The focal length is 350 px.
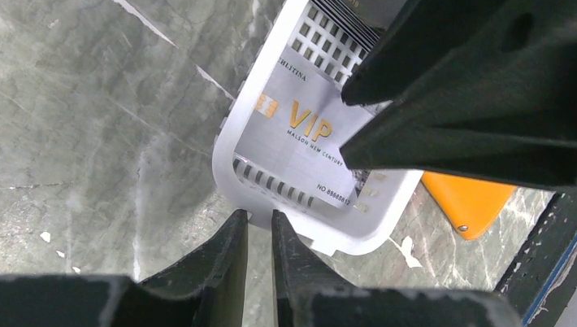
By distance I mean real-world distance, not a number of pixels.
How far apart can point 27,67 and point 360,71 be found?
0.450 ft

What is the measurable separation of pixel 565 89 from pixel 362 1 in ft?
0.346

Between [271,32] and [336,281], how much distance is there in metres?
0.100

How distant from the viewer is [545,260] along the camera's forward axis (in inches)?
13.65

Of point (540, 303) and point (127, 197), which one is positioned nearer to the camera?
point (127, 197)

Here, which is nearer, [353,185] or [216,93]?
[216,93]

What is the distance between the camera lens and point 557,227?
345mm

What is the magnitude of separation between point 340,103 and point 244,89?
6.7cm

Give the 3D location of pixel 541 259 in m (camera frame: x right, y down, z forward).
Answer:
(0.246, 0.093, 0.344)

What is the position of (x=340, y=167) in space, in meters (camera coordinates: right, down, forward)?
(0.028, 0.002, 0.193)

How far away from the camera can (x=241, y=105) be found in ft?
0.452

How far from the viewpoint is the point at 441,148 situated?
0.431 feet

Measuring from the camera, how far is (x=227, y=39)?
0.555ft

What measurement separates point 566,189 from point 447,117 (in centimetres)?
4.6

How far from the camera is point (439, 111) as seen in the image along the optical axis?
4.61 inches

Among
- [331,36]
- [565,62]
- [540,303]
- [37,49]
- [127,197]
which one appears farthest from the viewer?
[540,303]

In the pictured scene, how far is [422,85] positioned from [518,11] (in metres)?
0.032

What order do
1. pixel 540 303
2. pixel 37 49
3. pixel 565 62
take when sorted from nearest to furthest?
pixel 565 62
pixel 37 49
pixel 540 303

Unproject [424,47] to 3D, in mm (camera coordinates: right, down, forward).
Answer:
(56, -48, 148)

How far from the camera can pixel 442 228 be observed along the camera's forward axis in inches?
10.55

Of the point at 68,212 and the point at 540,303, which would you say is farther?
the point at 540,303

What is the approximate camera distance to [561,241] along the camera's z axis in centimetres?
35.2

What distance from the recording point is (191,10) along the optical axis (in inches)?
6.28
